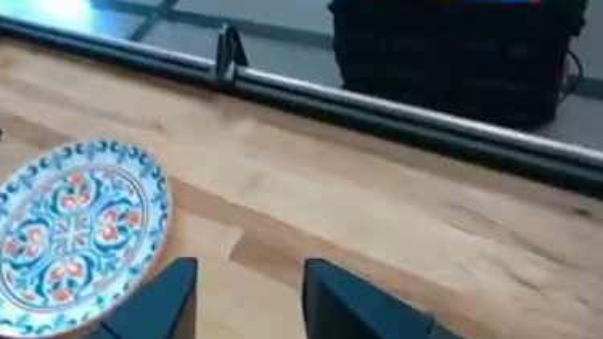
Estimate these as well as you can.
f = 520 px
**how far away is the surface at (360, 195) from the camera in this shot
Answer in centimetres.**
42.2 cm

**Is the surface at (561, 338) set back farther from the camera than the surface at (494, 20)? (yes/no)**
no

**The surface at (561, 338) and the surface at (82, 243): distance, in centimetres?**
36.0 cm

